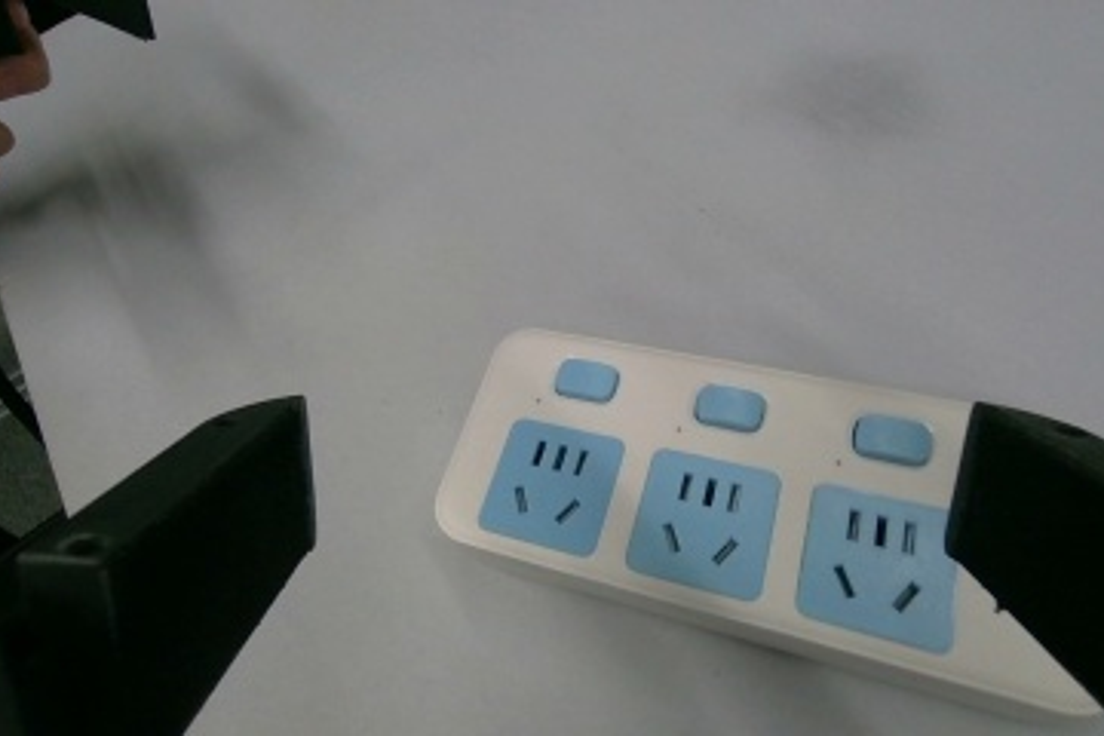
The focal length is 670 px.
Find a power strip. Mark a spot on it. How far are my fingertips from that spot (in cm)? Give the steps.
Where the fingertips would meet: pixel (612, 406), depth ≈ 11.2 cm
Power strip: pixel (725, 492), depth ≈ 17.4 cm
Forward = object depth − fingertip depth = 17.4 − 11.2 = 6.2 cm
Right of the fingertips ≈ 3.4 cm
Down from the fingertips ≈ 2.6 cm
Straight-line distance = √(forward² + right² + down²) = √(6.2² + 3.4² + 2.6²) = 7.5 cm
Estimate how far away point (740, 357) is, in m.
0.225
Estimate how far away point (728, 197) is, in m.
0.259
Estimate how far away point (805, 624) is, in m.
0.155
